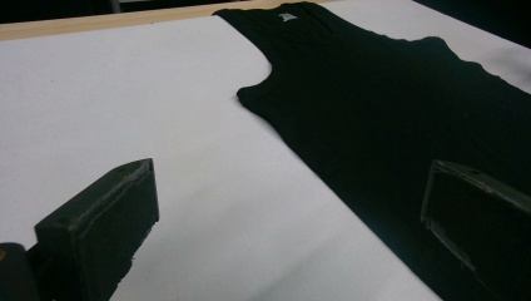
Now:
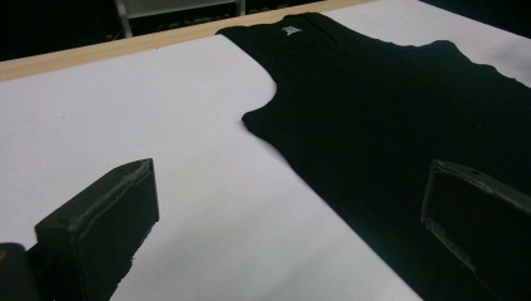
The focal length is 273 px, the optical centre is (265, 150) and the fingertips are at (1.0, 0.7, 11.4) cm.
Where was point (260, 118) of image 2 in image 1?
[255, 95]
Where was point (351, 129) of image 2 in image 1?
[344, 111]
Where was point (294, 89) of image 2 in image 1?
[290, 71]
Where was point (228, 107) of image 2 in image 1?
[223, 82]
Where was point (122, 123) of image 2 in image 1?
[113, 92]
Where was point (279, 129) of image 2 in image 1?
[274, 106]
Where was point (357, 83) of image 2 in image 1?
[351, 69]
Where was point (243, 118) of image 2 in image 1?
[238, 94]
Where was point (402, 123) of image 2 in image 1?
[394, 109]
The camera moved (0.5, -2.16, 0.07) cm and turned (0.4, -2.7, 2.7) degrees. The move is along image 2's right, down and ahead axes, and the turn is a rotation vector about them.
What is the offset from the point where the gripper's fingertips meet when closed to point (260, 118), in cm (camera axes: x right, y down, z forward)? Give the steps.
Match in image 1: (255, 95)
Lens distortion: small
Without the rotation = (255, 95) rotated by (-0.4, 2.7, -2.7) degrees = (265, 97)
Disparity in y = 97 − 118 = -21 px
Pixels from centre = 97 − 150 = -53 px
Depth = (focal length × move down − pixels from centre × move ahead) / disparity = (273 × (-2.16) − (-53) × 0.07) / (-21) = (-589.68 − (-3.71)) / (-21) = -585.97 / (-21) = 27.9 cm
Right of the camera = (x − centre x) × depth / focal length = (260 − 265) × 27.9 / 273 = -0.5 cm
Down from the camera = (y − centre y) × depth / focal length = (118 − 150) × 27.9 / 273 = -3.3 cm
Offset = (right, down, depth) − fingertips = (-0.5, -3.3, 27.9) − (1.0, 0.7, 11.4) = (-1.5, -4.0, 16.5) cm
Would the fingertips close on that exact spot? no
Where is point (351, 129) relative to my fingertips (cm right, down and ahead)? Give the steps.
Match in image 1: (344, 111)
Lens distortion: small
Without the rotation = (344, 111) rotated by (-0.4, 2.7, -2.7) degrees = (356, 108)
Disparity in y = 108 − 129 = -21 px
Pixels from centre = 108 − 150 = -42 px
Depth = (focal length × move down − pixels from centre × move ahead) / disparity = (273 × (-2.16) − (-42) × 0.07) / (-21) = (-589.68 − (-2.94)) / (-21) = -586.74 / (-21) = 27.9 cm
Right of the camera = (x − centre x) × depth / focal length = (351 − 265) × 27.9 / 273 = 8.8 cm
Down from the camera = (y − centre y) × depth / focal length = (129 − 150) × 27.9 / 273 = -2.1 cm
Offset = (right, down, depth) − fingertips = (8.8, -2.1, 27.9) − (1.0, 0.7, 11.4) = (7.8, -2.8, 16.5) cm
Would the fingertips close on that exact spot? no
